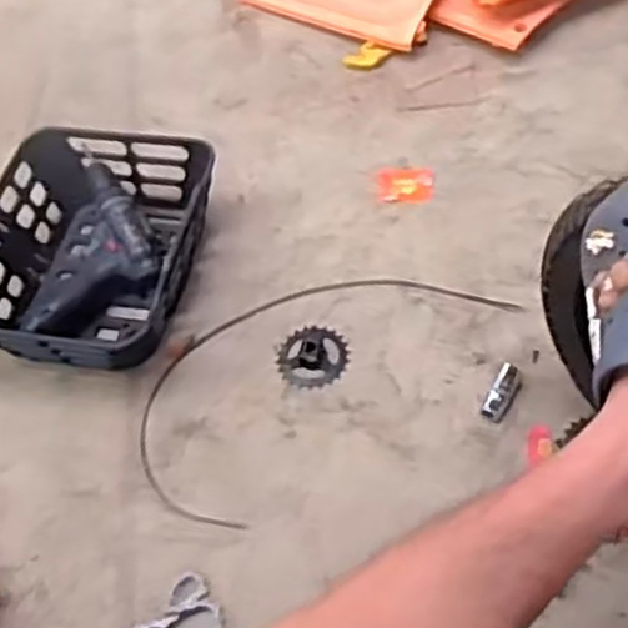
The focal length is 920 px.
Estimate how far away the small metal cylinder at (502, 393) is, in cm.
104.4
